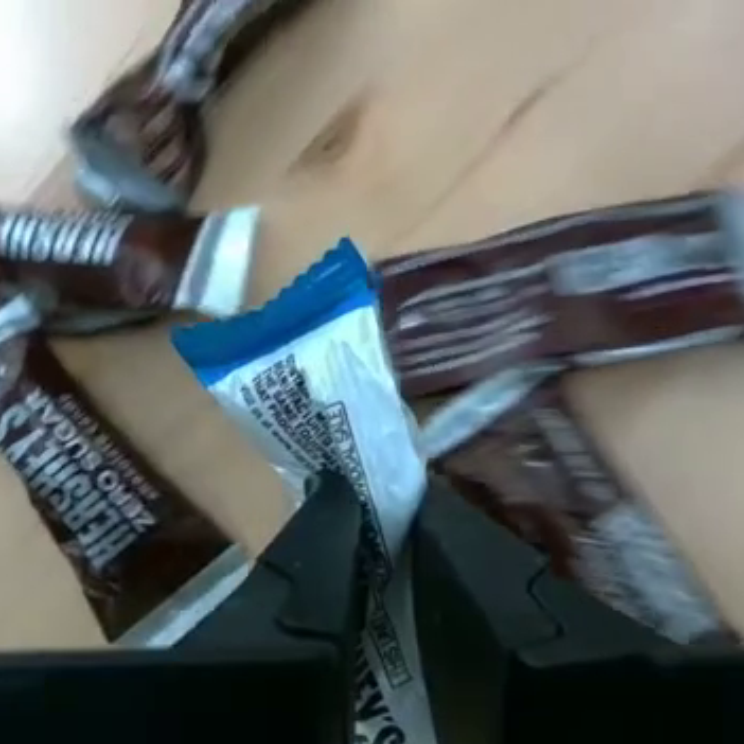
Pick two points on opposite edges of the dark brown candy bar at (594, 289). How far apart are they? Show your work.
Physical size ≈ 3.0 cm
Edges: (582, 213), (606, 364)
Apparent size = √((606 − 582)² + (364 − 213)²) = 153 px
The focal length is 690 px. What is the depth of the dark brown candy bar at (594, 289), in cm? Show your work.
Depth = focal length × physical size / apparent size = 690 × 3.0 / 153 = 13.5 cm
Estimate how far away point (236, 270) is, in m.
0.135
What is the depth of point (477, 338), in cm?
12.8
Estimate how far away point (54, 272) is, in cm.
13.2
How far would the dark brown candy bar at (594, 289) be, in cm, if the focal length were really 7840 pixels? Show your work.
Depth = focal length × physical size / apparent size = 7840 × 3.0 / 153 = 153.7 cm
